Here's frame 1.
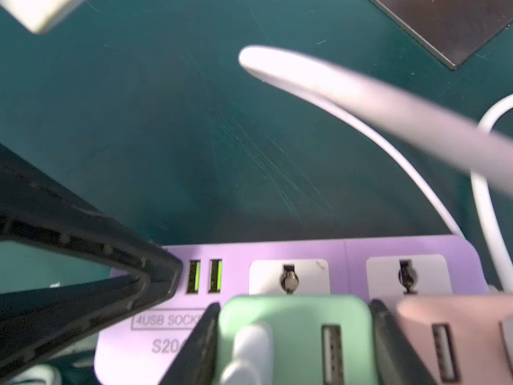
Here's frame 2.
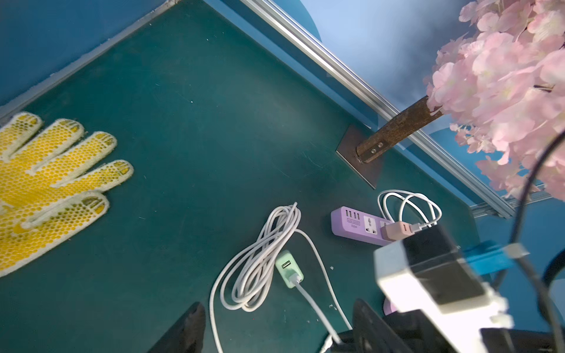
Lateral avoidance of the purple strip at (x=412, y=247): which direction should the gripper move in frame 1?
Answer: Left.
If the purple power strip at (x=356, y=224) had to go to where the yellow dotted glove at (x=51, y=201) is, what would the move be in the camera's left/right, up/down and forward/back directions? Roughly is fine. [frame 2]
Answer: 15 inches to the left, 2 inches up and 7 inches back.
